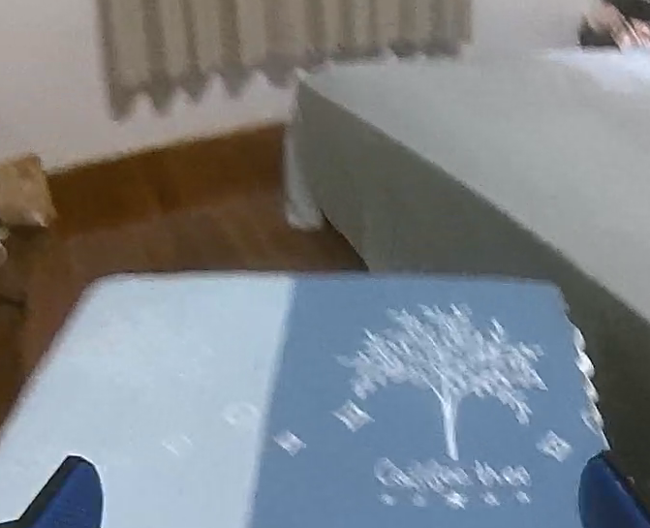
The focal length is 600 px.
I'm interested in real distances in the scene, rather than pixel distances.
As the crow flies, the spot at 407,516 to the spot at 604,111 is 1.43 m.
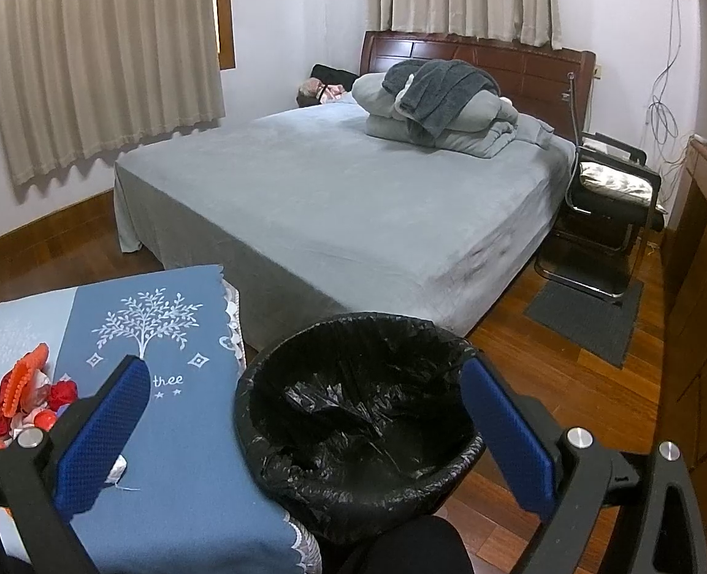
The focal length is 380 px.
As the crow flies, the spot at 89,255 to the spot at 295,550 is 2.02 m.
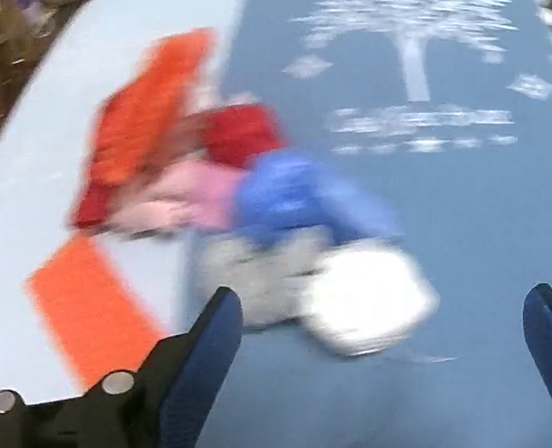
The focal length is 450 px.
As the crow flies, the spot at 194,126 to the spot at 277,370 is 0.17 m.
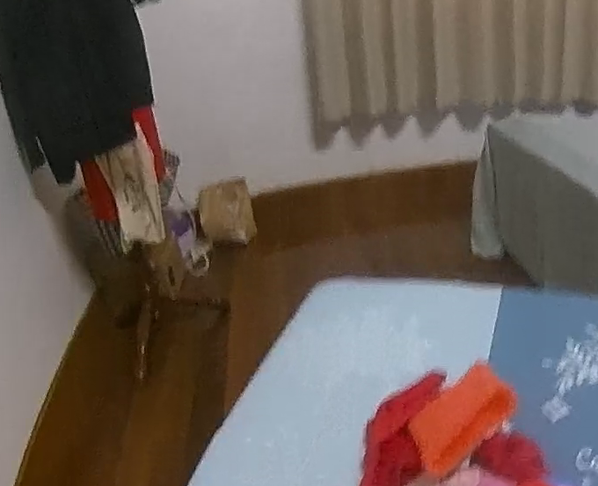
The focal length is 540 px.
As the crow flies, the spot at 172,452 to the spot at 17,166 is 0.94 m.
